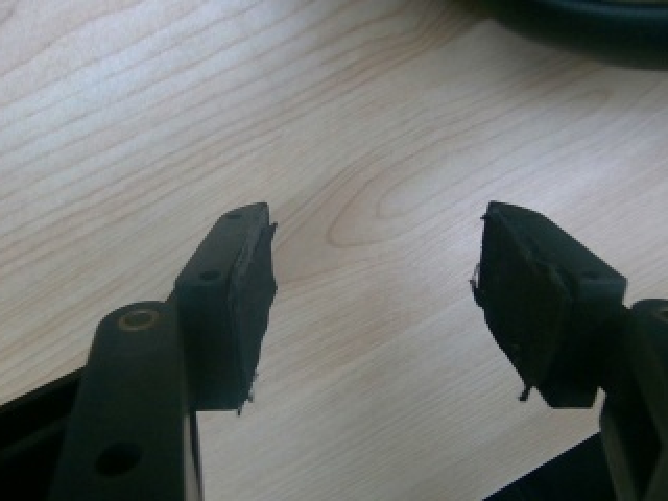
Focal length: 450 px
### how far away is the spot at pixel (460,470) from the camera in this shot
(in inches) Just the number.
7.5

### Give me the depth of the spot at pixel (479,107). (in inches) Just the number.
6.9

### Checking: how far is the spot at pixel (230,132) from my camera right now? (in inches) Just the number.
6.8

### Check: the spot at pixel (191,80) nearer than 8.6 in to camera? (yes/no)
yes

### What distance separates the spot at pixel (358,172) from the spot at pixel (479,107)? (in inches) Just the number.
2.1

